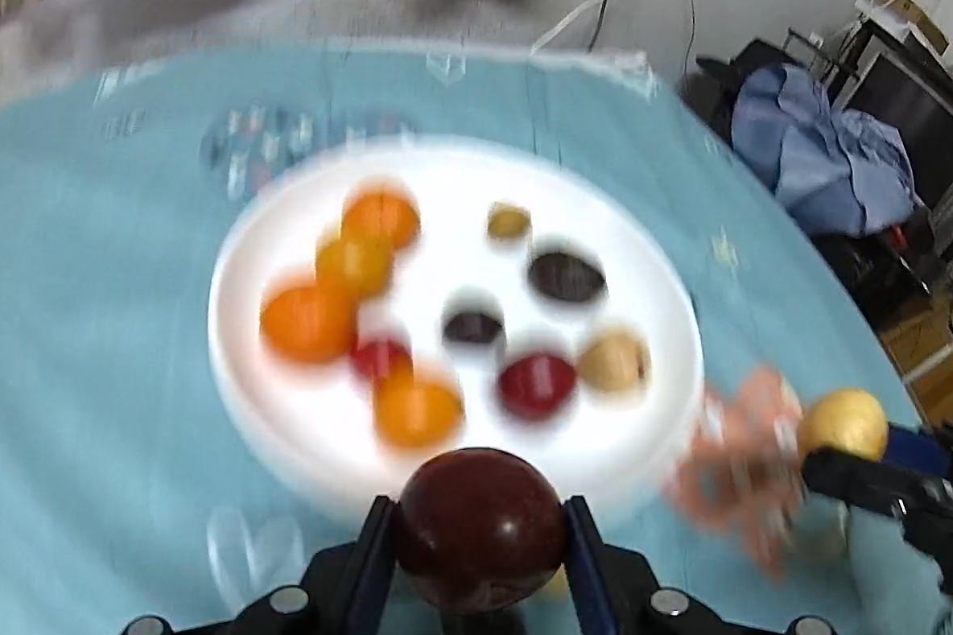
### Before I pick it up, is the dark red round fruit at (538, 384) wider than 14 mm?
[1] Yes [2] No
1

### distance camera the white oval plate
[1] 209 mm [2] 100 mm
1

